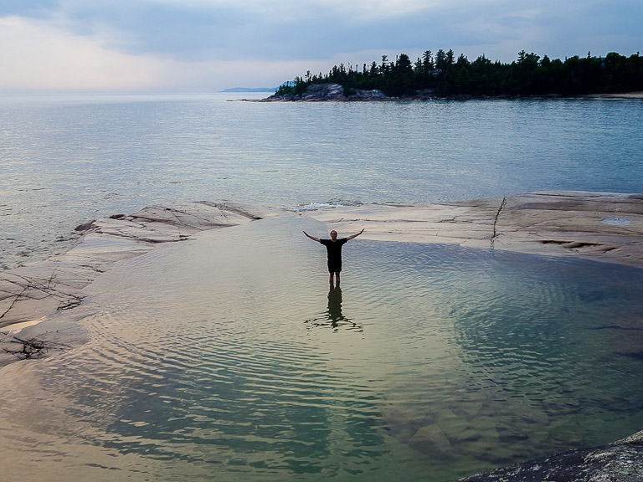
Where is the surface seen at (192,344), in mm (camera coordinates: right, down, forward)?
(-2851, 2276, 11174)

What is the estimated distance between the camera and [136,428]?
827 centimetres

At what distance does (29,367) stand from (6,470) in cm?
326

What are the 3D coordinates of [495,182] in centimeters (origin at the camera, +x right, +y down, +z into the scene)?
(1195, -401, 3557)

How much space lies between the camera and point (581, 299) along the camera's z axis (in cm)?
1350

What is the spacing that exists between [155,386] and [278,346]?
8.93 feet

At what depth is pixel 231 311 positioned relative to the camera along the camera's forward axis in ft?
42.6

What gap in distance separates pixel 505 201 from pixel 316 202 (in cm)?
1037

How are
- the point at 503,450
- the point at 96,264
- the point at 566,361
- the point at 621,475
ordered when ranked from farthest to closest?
the point at 96,264, the point at 566,361, the point at 503,450, the point at 621,475

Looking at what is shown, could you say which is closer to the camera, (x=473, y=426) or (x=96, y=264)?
(x=473, y=426)

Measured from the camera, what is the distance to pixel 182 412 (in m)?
8.72

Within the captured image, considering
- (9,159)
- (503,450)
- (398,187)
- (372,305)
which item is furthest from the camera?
(9,159)

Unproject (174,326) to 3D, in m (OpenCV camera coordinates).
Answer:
(-3.51, 2.05, 12.10)

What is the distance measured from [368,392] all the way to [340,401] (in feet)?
1.92

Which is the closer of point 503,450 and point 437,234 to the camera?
point 503,450

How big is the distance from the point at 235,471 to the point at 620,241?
16.3 meters

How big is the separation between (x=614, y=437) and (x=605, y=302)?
6.01 meters

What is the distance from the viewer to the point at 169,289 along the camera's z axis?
48.1 feet

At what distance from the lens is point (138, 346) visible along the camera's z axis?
36.5ft

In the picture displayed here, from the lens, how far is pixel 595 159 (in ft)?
146

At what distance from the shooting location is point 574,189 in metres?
32.4

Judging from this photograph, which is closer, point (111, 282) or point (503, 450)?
point (503, 450)

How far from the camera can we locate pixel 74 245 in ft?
63.7
